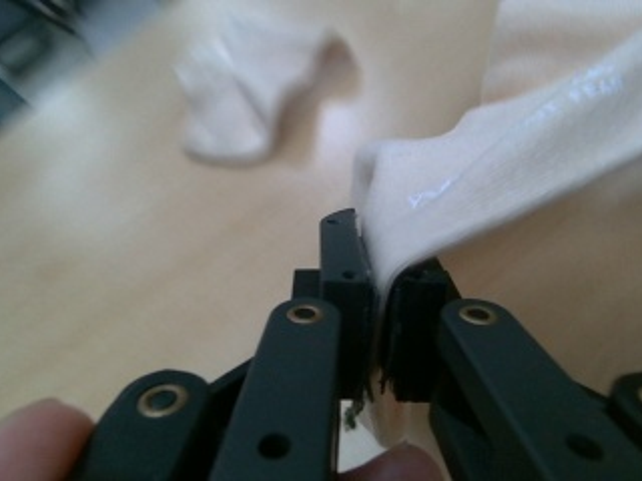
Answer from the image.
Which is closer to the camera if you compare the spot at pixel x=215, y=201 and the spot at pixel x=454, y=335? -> spot at pixel x=454, y=335
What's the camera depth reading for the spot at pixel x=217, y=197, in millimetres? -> 224
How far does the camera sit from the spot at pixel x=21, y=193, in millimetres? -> 319
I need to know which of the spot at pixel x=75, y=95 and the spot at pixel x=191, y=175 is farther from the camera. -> spot at pixel x=75, y=95
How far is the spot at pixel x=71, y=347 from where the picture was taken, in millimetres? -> 206
